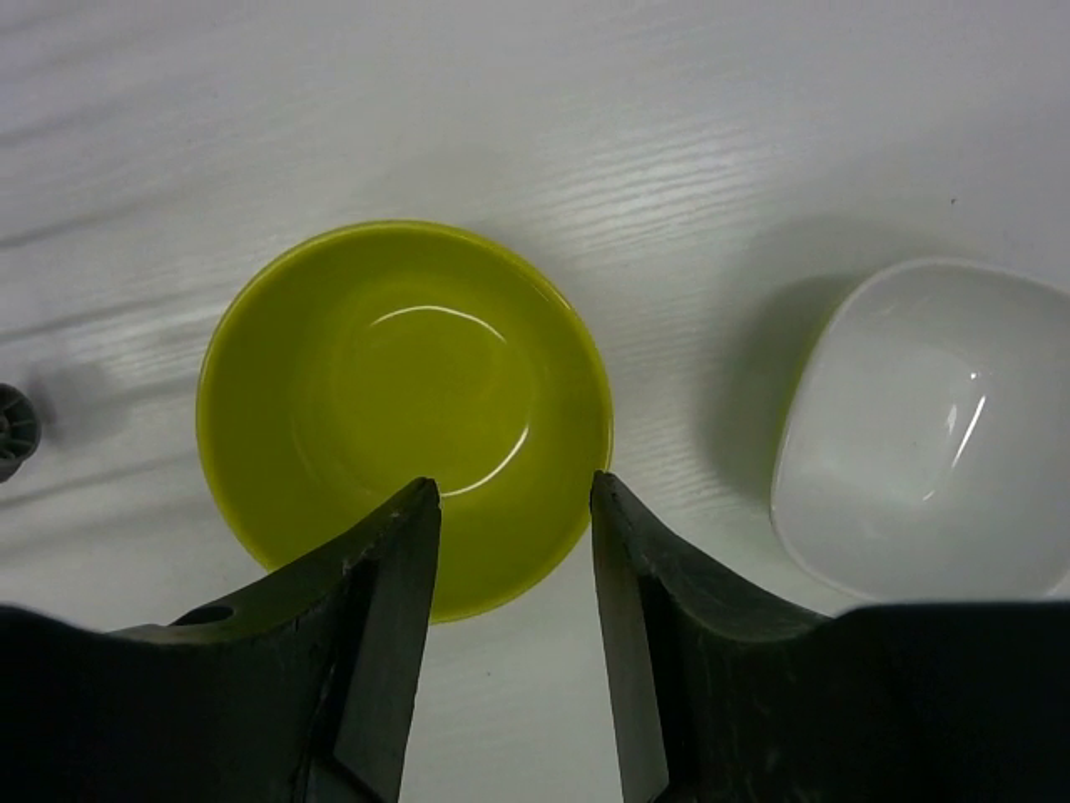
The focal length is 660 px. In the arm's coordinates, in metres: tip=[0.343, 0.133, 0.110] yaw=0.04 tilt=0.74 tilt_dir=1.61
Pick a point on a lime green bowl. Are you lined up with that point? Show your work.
Lime green bowl: at (395, 352)
Where the gripper would land, going straight down: (523, 435)
Gap right in the picture ≈ -0.042 m
Gap up in the picture ≈ 0.029 m
Picture right, in the arm's axes = (cos(yaw), sin(yaw)) = (cos(0.04), sin(0.04)) = (0.999, 0.040)
Picture up, in the arm's axes = (-sin(yaw), cos(yaw)) = (-0.040, 0.999)
Move = gap right * picture right + gap up * picture up = -0.042 * (0.999, 0.040) + 0.029 * (-0.040, 0.999) = (-0.043, 0.027) m
Goal = tip + move = (0.343, 0.133) + (-0.043, 0.027) = (0.300, 0.160) m
Length of the move = sqrt((-0.043)^2 + 0.027^2) = 0.051 m
Lined up (within 0.02 m)? 0.051 >= 0.02, so no
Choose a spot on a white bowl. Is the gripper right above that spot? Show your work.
White bowl: at (923, 477)
Where the gripper would land, going straight down: (523, 435)
Gap right in the picture ≈ 0.139 m
Gap up in the picture ≈ -0.018 m
Picture right, in the arm's axes = (cos(yaw), sin(yaw)) = (cos(0.04), sin(0.04)) = (0.999, 0.040)
Picture up, in the arm's axes = (-sin(yaw), cos(yaw)) = (-0.040, 0.999)
Move = gap right * picture right + gap up * picture up = 0.139 * (0.999, 0.040) + (-0.018) * (-0.040, 0.999) = (0.140, -0.012) m
Goal = tip + move = (0.343, 0.133) + (0.140, -0.012) = (0.483, 0.121) m
Length of the move = sqrt(0.140^2 + (-0.012)^2) = 0.141 m
Lined up (within 0.02 m)? 0.141 >= 0.02, so no
